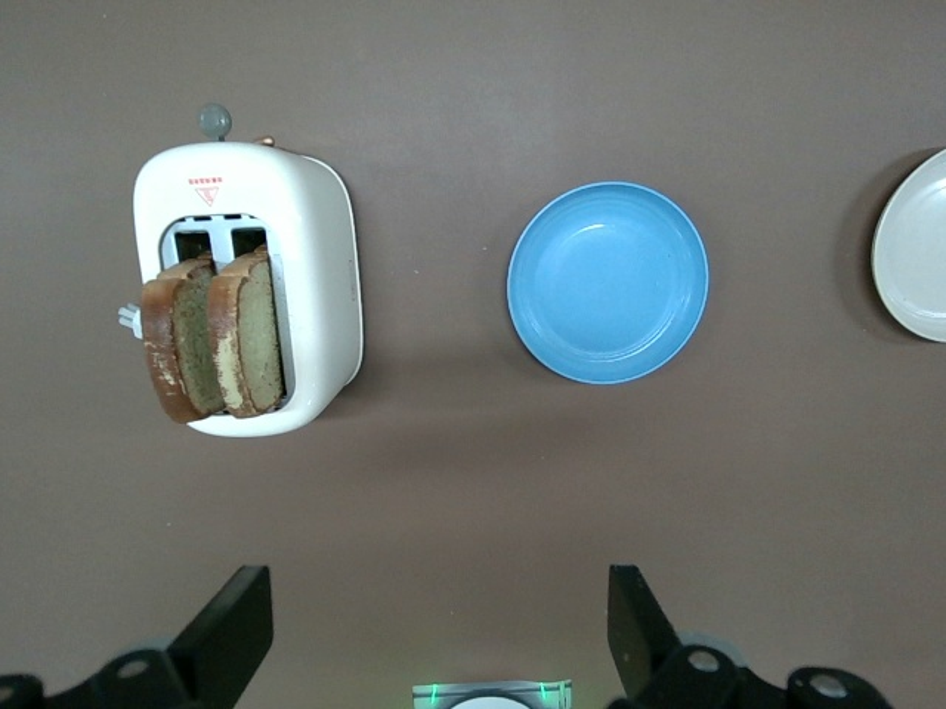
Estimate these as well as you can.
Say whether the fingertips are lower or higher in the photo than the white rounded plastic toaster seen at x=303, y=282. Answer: The fingertips are lower in the photo.
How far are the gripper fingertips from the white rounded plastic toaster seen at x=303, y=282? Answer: 30.9 cm from the fingertips.
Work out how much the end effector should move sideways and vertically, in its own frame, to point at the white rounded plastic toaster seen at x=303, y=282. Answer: The gripper should go 11.9 cm to the left and 9.7 cm up.
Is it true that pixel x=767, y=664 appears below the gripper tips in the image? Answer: Yes.
